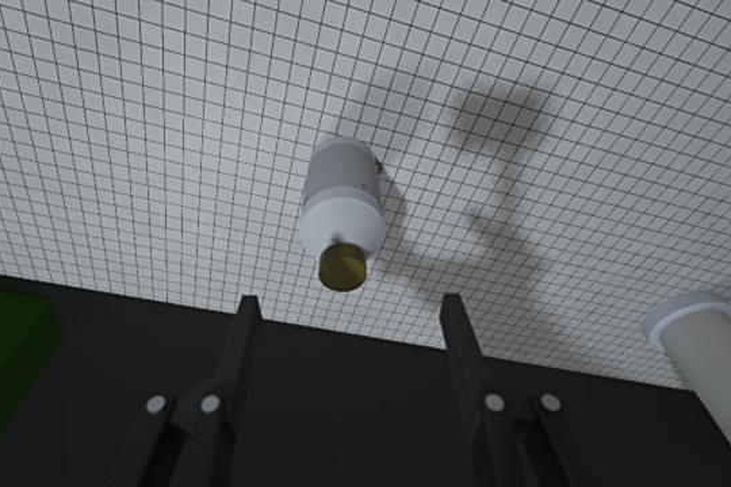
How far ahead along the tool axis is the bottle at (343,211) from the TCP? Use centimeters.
10.8 cm.
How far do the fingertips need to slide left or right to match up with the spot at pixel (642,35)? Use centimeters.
Right 20.9 cm.
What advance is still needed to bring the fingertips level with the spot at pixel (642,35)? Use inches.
8.4 in.
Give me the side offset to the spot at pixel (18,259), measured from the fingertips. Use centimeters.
Left 34.4 cm.
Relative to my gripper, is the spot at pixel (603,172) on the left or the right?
Right.
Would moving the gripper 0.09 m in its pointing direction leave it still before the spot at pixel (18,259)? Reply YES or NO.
YES.
